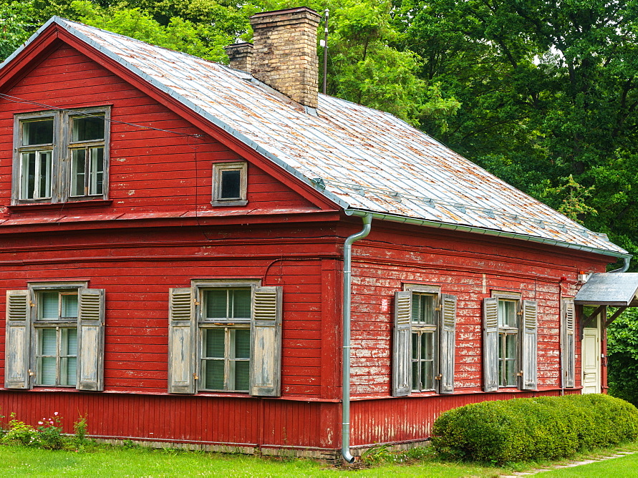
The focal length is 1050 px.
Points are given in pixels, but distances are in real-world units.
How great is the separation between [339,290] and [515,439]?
339cm

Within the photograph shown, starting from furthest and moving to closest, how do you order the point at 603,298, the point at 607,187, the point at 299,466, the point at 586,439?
the point at 607,187 > the point at 603,298 > the point at 586,439 > the point at 299,466

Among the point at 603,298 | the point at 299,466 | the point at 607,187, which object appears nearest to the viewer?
the point at 299,466

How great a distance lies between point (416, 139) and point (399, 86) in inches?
352

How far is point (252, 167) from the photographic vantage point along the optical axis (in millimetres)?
15569

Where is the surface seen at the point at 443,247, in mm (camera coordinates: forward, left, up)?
(17455, -2076, -149)

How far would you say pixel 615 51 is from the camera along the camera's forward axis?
106 ft

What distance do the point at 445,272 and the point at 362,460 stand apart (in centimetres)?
398

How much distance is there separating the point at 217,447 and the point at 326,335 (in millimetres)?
2416

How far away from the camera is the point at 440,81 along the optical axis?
37.8m

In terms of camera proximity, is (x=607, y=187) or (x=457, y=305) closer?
(x=457, y=305)

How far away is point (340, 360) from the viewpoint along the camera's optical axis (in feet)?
49.0

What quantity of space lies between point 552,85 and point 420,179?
687 inches

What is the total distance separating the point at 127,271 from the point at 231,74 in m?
5.48

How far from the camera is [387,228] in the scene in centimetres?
1605

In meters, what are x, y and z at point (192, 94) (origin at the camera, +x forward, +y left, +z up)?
(16.54, 2.00, 2.29)

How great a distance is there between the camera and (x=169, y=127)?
16.5 metres

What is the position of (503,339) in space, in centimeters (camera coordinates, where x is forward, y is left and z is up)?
(1922, -338, -185)

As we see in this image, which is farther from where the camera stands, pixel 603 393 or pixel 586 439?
pixel 603 393

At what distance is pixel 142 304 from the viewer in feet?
53.7

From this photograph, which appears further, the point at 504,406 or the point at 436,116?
the point at 436,116

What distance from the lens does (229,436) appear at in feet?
50.6

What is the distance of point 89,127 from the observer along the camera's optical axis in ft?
56.8
